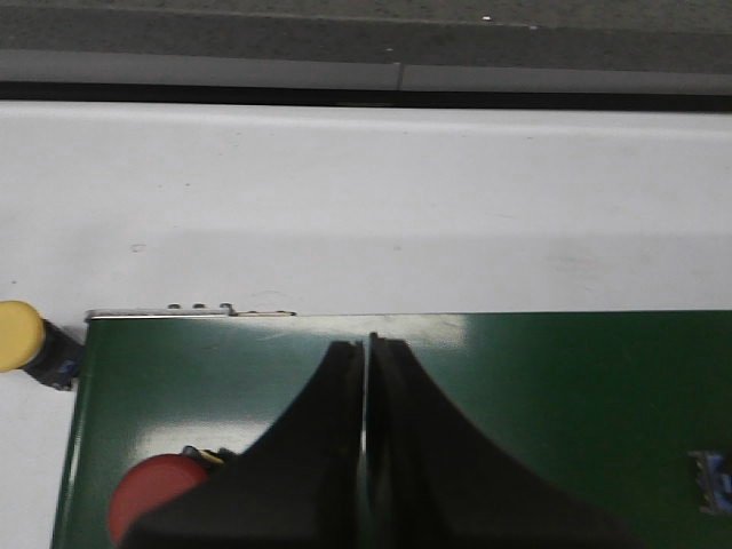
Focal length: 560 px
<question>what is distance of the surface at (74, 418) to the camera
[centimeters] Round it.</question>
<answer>29 cm</answer>
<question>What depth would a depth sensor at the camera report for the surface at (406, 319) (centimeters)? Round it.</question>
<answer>31 cm</answer>
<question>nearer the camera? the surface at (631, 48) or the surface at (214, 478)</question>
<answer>the surface at (214, 478)</answer>
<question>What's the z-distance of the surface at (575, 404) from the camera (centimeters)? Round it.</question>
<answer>29 cm</answer>
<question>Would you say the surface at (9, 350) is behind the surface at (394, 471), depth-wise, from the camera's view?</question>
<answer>yep</answer>
